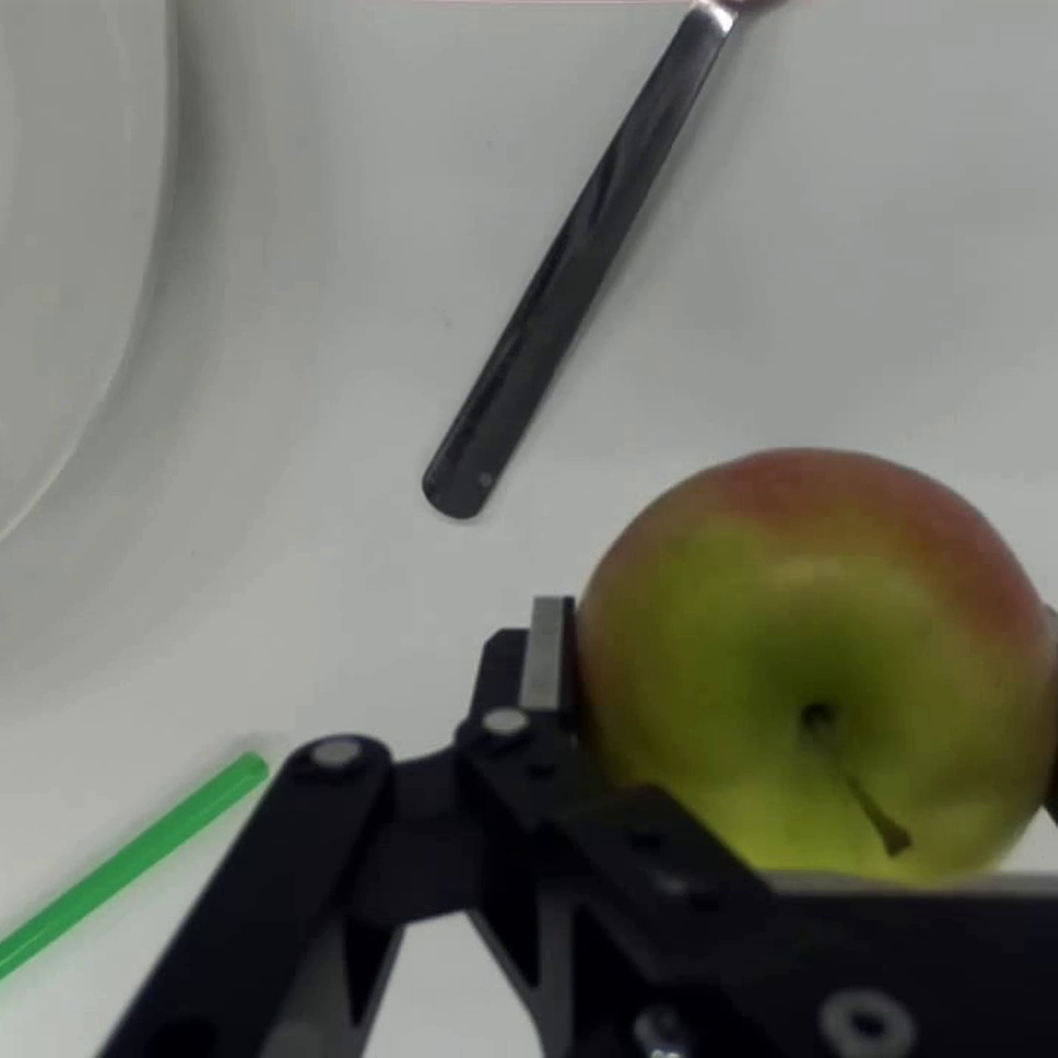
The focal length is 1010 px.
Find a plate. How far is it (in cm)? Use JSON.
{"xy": [85, 263], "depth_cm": 21.3}
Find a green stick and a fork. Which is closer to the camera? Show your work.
Green stick: at (62, 913), depth ~ 25.8 cm
Fork: at (585, 252), depth ~ 21.6 cm
Compare the depths: 21.6 < 25.8
Closer to the camera: fork
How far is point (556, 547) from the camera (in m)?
0.23
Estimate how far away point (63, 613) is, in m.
0.25
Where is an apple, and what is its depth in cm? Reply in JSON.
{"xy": [822, 588], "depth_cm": 13.0}
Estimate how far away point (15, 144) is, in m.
0.22
